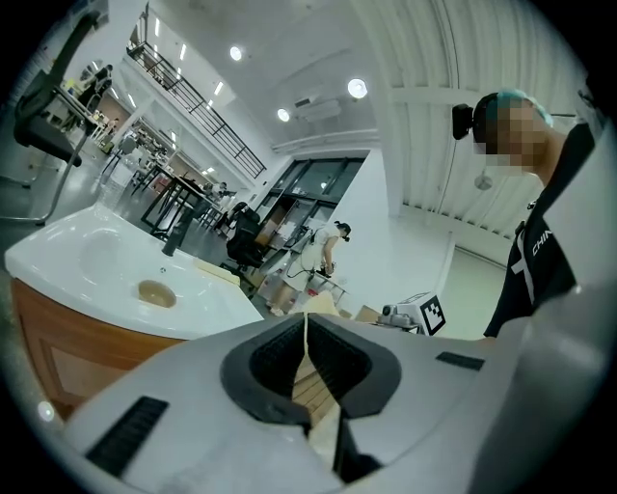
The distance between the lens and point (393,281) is 2.04 m.
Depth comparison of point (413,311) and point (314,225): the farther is point (314,225).
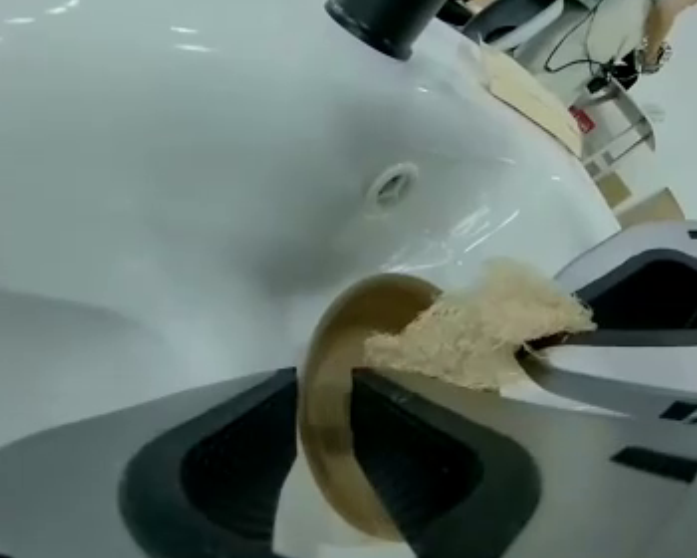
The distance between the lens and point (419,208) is 0.14 m.
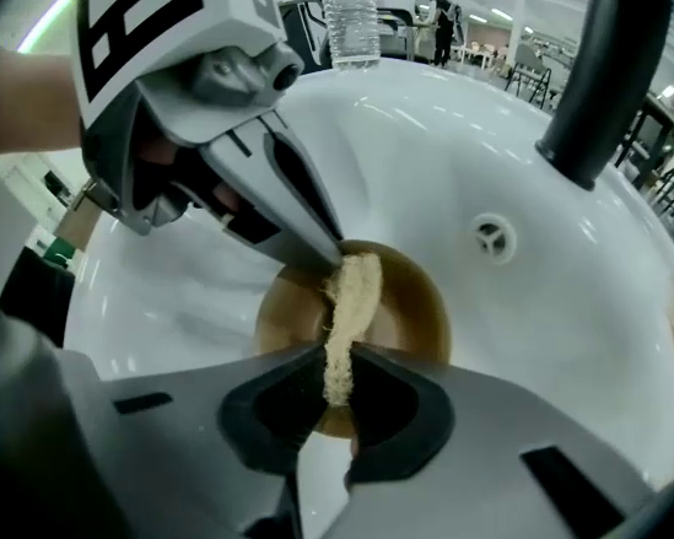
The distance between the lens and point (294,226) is 0.09 m.
